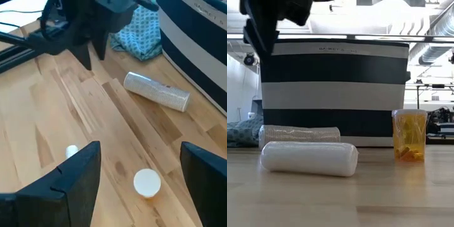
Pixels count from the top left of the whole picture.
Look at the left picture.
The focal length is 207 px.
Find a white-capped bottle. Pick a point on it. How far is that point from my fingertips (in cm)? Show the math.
Where the fingertips would meet: pixel (144, 149), depth: about 10.9 cm
White-capped bottle: pixel (146, 183), depth: about 34.4 cm
Forward = object depth - fingertip depth = 34.4 - 10.9 = 23.5 cm
Right of the fingertips: about 2.6 cm
Down from the fingertips: about 9.6 cm
Total distance = sqrt(forward^2 + right^2 + down^2) = sqrt(23.5^2 + 2.6^2 + 9.6^2) = 25.5 cm
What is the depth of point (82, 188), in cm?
7.3
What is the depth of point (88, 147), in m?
0.098
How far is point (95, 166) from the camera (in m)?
0.091
